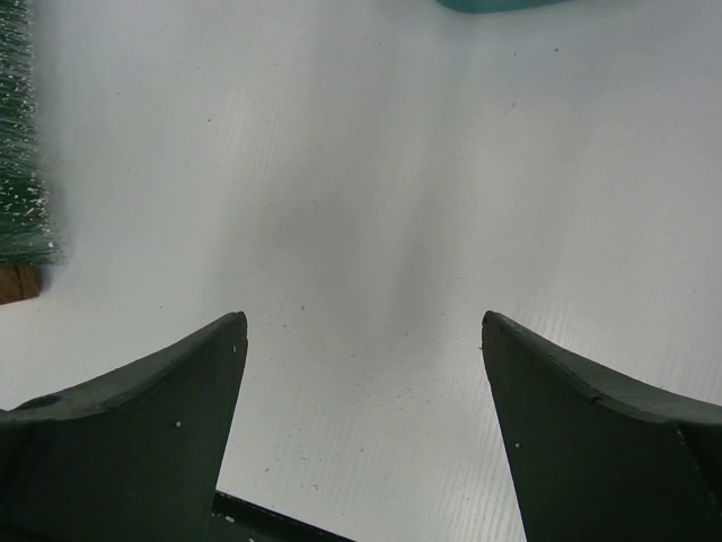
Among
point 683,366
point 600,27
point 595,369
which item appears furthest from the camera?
point 600,27

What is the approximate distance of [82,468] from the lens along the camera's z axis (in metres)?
0.065

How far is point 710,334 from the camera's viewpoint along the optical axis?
27.4 cm

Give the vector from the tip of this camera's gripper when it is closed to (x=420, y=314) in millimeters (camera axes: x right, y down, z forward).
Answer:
(42, 13, 154)

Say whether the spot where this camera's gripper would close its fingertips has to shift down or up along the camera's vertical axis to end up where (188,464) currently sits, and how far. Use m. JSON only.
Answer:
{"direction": "down", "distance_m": 0.029}

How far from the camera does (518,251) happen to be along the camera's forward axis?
0.297 m

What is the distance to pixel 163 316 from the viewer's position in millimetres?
333

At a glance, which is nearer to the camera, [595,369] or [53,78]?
[595,369]

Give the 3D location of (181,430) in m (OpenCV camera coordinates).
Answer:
(-0.041, 0.036, 0.099)

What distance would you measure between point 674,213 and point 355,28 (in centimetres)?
25.7

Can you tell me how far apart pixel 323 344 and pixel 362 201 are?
0.348 ft

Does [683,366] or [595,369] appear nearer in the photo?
[595,369]

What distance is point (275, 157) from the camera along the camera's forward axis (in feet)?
1.080

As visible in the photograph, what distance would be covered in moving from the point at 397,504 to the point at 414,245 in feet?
0.582

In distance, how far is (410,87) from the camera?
317 mm

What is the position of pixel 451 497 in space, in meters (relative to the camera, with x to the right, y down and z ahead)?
(0.062, 0.152, 0.292)

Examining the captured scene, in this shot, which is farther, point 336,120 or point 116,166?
point 116,166

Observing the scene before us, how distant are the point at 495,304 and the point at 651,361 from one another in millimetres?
104

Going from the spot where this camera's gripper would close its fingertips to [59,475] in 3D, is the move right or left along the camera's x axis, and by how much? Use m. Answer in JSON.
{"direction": "left", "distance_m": 0.040}

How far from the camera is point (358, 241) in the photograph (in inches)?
12.39

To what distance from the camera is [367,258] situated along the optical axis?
313 millimetres

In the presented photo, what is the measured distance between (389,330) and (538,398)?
20.7 centimetres

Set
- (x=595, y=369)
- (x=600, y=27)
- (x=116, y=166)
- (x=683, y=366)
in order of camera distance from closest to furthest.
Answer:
(x=595, y=369) → (x=683, y=366) → (x=600, y=27) → (x=116, y=166)

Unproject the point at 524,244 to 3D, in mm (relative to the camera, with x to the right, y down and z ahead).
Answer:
(111, -18, 296)

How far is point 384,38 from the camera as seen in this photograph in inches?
12.73

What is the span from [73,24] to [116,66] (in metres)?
0.058

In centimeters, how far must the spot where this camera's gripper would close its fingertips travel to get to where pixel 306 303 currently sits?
17.2
